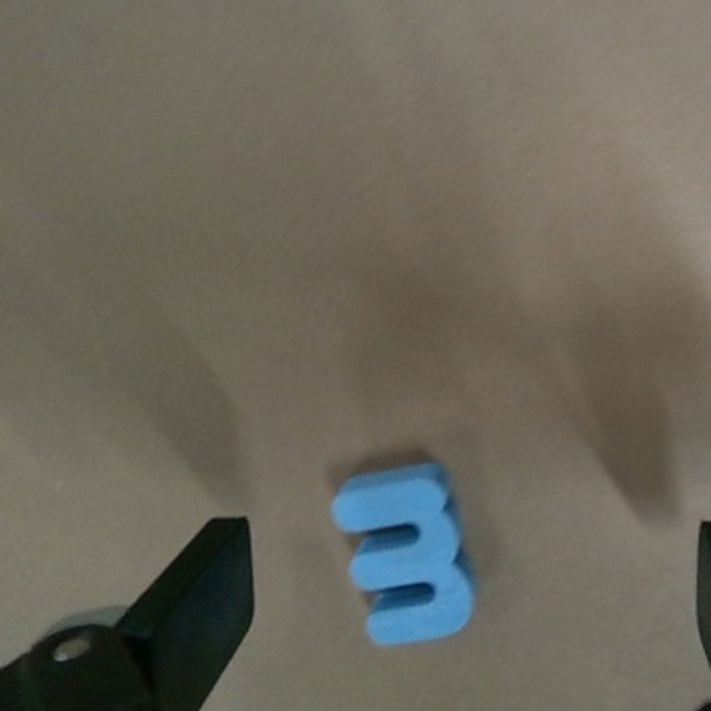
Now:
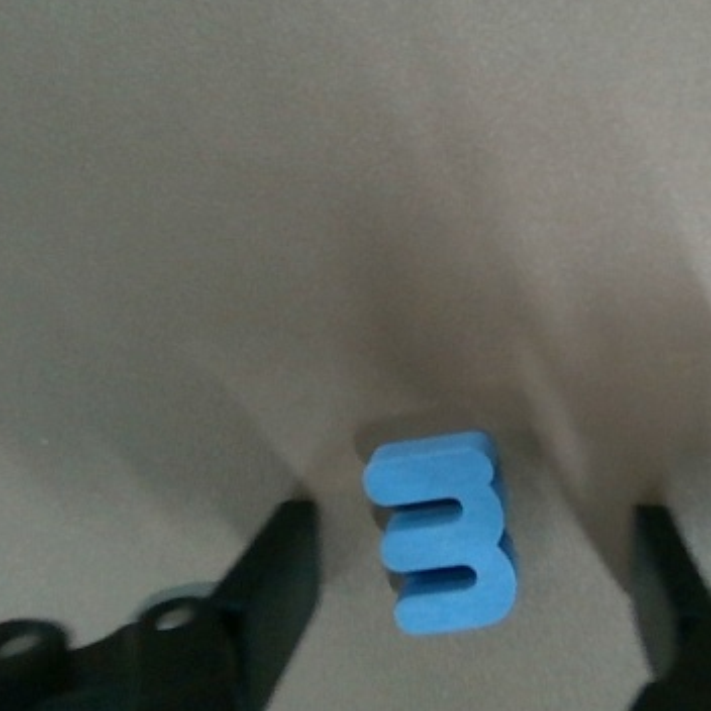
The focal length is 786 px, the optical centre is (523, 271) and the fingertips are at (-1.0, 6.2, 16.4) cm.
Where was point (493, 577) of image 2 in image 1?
[450, 592]
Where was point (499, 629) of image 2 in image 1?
[461, 638]
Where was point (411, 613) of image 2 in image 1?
[381, 626]
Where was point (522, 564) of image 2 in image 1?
[481, 577]
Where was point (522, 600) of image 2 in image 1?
[479, 613]
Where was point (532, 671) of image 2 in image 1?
[495, 678]
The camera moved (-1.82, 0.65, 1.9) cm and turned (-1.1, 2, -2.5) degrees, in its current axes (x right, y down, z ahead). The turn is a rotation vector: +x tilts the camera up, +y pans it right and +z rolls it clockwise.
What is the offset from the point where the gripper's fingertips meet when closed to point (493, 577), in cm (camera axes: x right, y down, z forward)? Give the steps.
Same point in image 1: (450, 592)
Lens distortion: small
With the camera's turn undone = (450, 592) rotated by (1.1, -2, 2.5) degrees = (409, 572)
Disparity in x = 409 - 493 = -84 px
Pixels from centre = 409 - 523 = -114 px
Depth = (focal length * move right - pixels from centre * move ahead) / disparity = (786 * (-1.82) - (-114) * 1.9) / (-84) = (-1430.52 - (-216.6)) / (-84) = -1213.92 / (-84) = 14.5 cm
Right of the camera = (x - centre x) * depth / focal length = (493 - 523) * 14.5 / 786 = -0.6 cm
Down from the camera = (y - centre y) * depth / focal length = (577 - 271) * 14.5 / 786 = 5.6 cm
From the fingertips = (right, down, depth) - fingertips = (-0.6, 5.6, 14.5) - (-1.0, 6.2, 16.4) = (0.4, -0.6, -1.9) cm
Between the fingers? yes
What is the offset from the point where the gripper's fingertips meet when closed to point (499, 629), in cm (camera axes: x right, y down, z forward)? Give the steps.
Same point in image 1: (461, 638)
Lens distortion: small
With the camera's turn undone = (461, 638) rotated by (1.1, -2, 2.5) degrees = (418, 617)
Disparity in x = 418 - 499 = -81 px
Pixels from centre = 418 - 523 = -105 px
Depth = (focal length * move right - pixels from centre * move ahead) / disparity = (786 * (-1.82) - (-105) * 1.9) / (-81) = (-1430.52 - (-199.5)) / (-81) = -1231.02 / (-81) = 15.2 cm
Right of the camera = (x - centre x) * depth / focal length = (499 - 523) * 15.2 / 786 = -0.5 cm
Down from the camera = (y - centre y) * depth / focal length = (629 - 271) * 15.2 / 786 = 6.9 cm
From the fingertips = (right, down, depth) - fingertips = (-0.5, 6.9, 15.2) - (-1.0, 6.2, 16.4) = (0.5, 0.7, -1.2) cm
Between the fingers? yes
